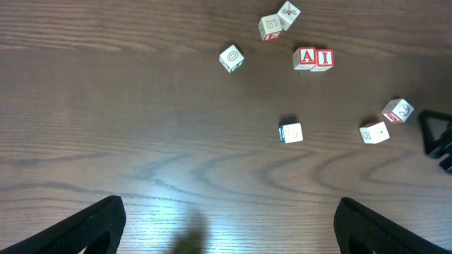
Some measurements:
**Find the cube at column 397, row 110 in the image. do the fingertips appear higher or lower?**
lower

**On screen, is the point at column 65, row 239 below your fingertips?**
yes

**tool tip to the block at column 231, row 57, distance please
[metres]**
0.323 m

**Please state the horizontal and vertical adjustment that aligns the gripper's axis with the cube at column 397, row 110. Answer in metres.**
0.297 m right / 0.076 m down

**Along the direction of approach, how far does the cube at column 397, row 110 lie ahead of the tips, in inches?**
11.8 in

